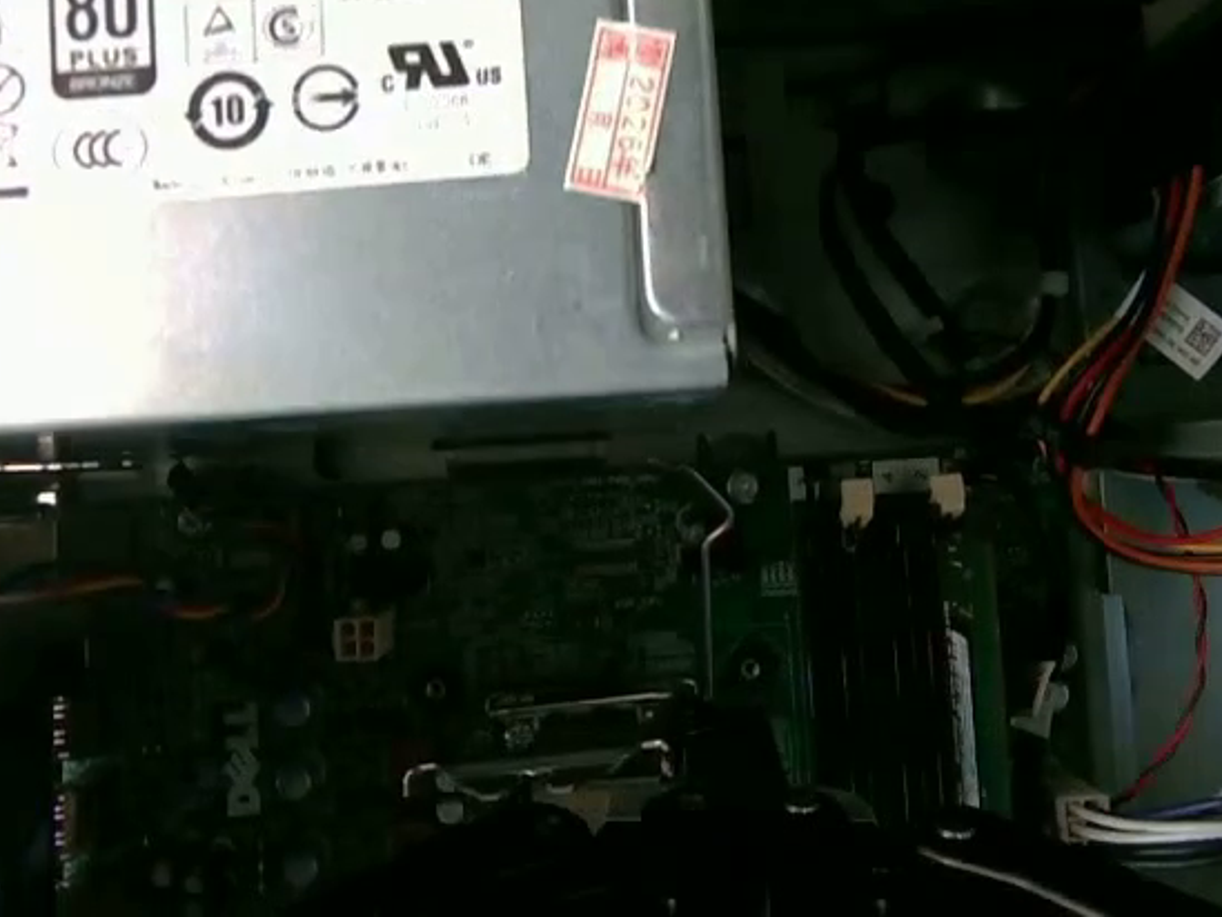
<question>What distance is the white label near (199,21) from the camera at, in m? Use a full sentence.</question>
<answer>In this image, the depth of the white label near (199,21) is roughly 0.074 m.</answer>
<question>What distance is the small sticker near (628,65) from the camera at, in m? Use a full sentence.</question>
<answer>In this image, the depth of the small sticker near (628,65) is roughly 0.074 m.</answer>
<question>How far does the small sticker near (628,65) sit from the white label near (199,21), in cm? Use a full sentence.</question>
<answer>Going straight from the white label near (199,21) to the small sticker near (628,65) covers 3.7 cm.</answer>
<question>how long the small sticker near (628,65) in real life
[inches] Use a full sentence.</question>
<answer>Based on the photo, the length of the small sticker near (628,65) is estimated at 0.6 in.</answer>
